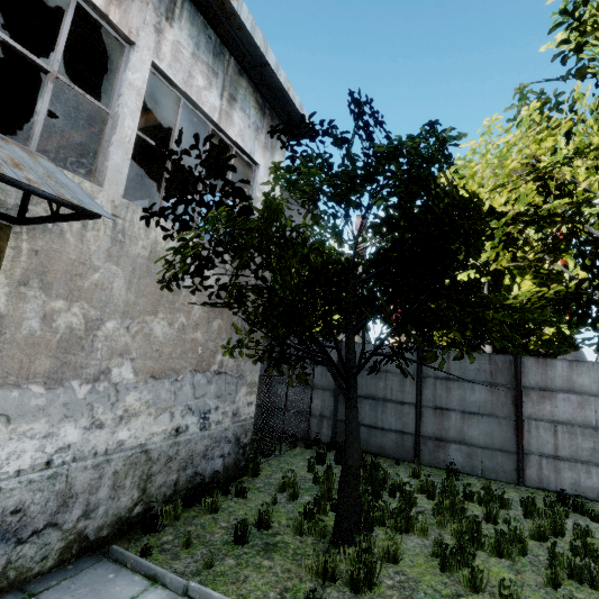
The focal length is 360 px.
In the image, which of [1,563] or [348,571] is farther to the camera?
[348,571]

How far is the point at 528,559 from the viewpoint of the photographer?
6.70 meters

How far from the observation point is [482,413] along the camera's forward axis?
11.4 metres

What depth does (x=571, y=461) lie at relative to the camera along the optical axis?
1038cm

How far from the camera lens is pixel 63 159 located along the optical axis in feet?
40.3

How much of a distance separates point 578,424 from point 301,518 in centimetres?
871

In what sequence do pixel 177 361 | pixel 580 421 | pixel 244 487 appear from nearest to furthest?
pixel 177 361, pixel 244 487, pixel 580 421

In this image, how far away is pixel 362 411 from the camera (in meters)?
13.0

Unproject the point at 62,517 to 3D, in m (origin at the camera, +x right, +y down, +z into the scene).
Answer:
(-3.29, 3.00, 5.28)

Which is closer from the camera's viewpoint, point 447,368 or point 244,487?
point 244,487

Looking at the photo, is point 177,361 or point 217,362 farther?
point 217,362

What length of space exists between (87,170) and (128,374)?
11924mm

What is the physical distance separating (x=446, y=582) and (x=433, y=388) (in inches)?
268

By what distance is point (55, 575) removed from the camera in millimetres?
5135

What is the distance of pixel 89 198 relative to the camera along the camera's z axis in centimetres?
405

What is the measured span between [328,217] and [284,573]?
215 inches

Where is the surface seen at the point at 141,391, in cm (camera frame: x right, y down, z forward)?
(-272, 156, 637)

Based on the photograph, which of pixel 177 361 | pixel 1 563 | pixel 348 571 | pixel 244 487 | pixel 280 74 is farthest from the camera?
pixel 280 74

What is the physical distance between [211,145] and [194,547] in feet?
35.4

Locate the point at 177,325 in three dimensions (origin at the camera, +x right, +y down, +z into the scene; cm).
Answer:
(-237, 47, 706)

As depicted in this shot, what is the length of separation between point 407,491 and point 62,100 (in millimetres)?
14453

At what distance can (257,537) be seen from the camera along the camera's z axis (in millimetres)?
6583

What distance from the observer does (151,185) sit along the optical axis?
1260 centimetres
